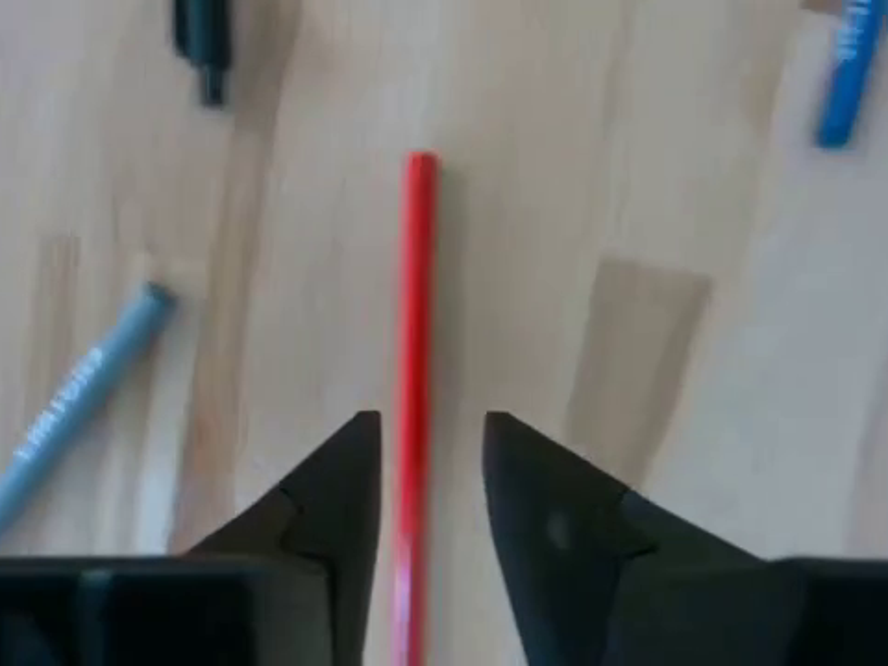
- Rotating the image by a full turn, which half holds the grey-blue crayon at 65,417, left or right? Format: JSON
- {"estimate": "left"}
- Rotate this picture by 180°. Which side is the slim red pencil at 415,354 on relative to the grey-blue crayon at 65,417, right or left? Format: JSON
- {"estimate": "left"}
